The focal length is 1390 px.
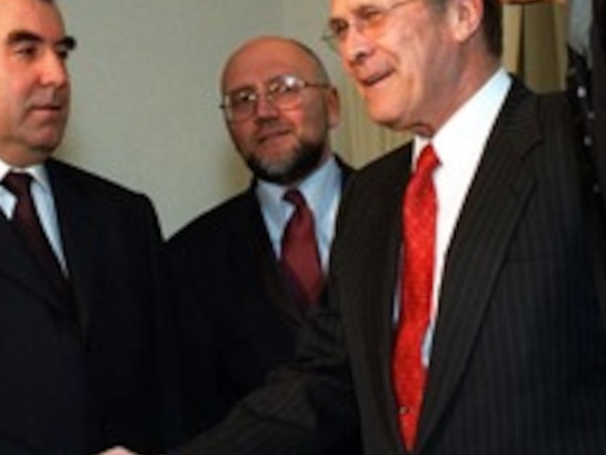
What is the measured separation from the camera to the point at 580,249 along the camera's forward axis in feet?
6.49

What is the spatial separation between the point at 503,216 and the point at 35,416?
0.97m

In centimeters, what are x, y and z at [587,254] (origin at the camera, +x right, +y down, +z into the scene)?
(40, 4, 197)

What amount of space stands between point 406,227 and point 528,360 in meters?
0.37

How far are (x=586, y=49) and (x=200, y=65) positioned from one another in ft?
10.3

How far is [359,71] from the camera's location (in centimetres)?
239

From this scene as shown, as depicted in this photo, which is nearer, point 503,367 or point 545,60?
point 503,367

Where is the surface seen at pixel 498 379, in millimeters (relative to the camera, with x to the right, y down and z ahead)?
(273, 212, 1935)

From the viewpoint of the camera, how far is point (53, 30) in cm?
296

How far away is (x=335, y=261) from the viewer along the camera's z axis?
2372 mm

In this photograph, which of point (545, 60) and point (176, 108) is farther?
point (176, 108)

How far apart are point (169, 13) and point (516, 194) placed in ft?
9.09

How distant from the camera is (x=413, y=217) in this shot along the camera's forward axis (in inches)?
86.7

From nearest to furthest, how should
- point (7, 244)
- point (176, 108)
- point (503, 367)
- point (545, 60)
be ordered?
point (503, 367)
point (7, 244)
point (545, 60)
point (176, 108)

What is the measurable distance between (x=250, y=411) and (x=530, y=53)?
1769mm

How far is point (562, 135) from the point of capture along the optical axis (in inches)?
82.2

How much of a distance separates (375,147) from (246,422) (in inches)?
80.9

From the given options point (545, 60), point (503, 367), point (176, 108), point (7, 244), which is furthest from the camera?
point (176, 108)

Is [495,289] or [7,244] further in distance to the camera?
[7,244]

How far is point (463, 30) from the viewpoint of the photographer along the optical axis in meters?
2.36

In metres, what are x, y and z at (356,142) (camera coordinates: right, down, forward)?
(0.17, -0.27, 4.50)

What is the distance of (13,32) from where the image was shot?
2898 millimetres

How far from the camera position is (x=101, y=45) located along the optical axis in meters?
4.42
